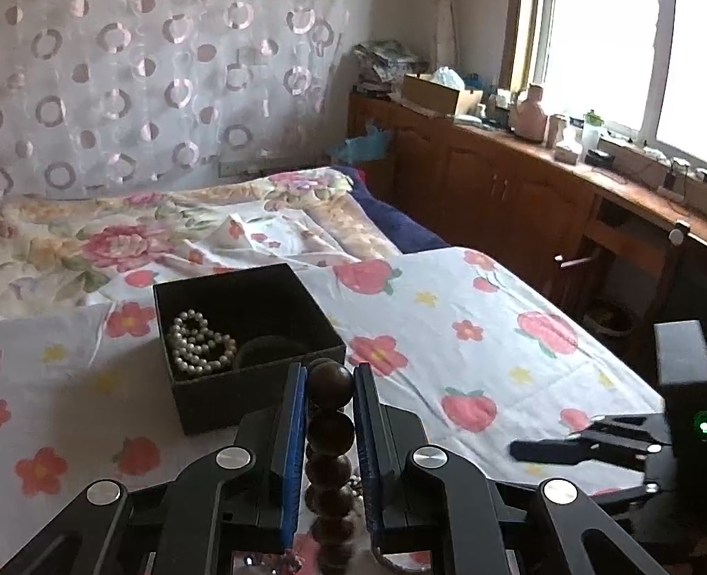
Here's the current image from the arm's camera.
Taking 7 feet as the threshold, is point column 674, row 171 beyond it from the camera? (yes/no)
No.

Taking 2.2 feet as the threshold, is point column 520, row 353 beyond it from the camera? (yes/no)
No.

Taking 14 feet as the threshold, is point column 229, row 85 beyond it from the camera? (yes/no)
No.

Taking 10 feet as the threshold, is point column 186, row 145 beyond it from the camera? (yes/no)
No.

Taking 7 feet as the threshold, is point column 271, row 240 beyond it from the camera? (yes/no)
No.

